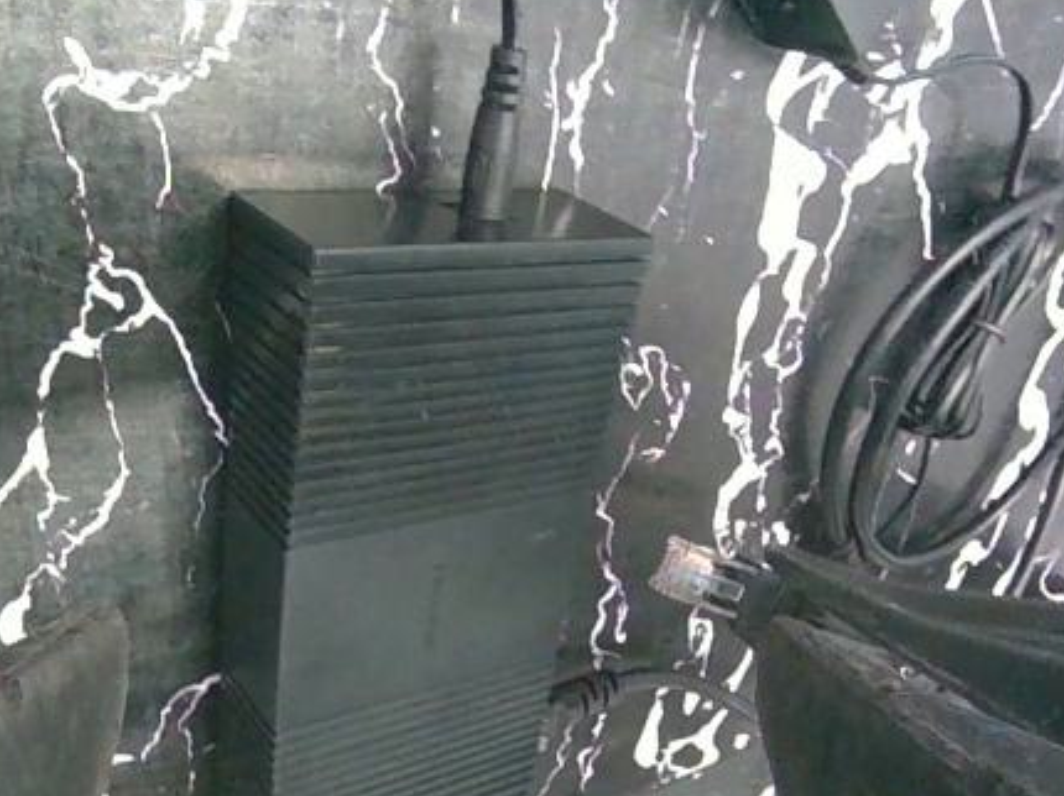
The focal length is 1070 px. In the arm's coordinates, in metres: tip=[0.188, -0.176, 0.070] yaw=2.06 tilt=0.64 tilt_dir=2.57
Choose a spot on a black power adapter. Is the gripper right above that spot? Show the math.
Black power adapter: at (431, 315)
Where the gripper would land: (318, 518)
Gap right in the picture ≈ 0.021 m
Gap up in the picture ≈ 0.032 m
Picture right, in the arm's axes = (cos(yaw), sin(yaw)) = (cos(2.06), sin(2.06)) = (-0.470, 0.883)
Picture up, in the arm's axes = (-sin(yaw), cos(yaw)) = (-0.883, -0.470)
Move = gap right × picture right + gap up × picture up = 0.021 × (-0.470, 0.883) + 0.032 × (-0.883, -0.470) = (-0.038, 0.004) m
Goal = tip + move = (0.188, -0.176) + (-0.038, 0.004) = (0.150, -0.172) m
Length of the move = √((-0.038)² + 0.004²) = 0.038 m
Lined up (within 0.02 m)? 0.038 ≥ 0.02, so no
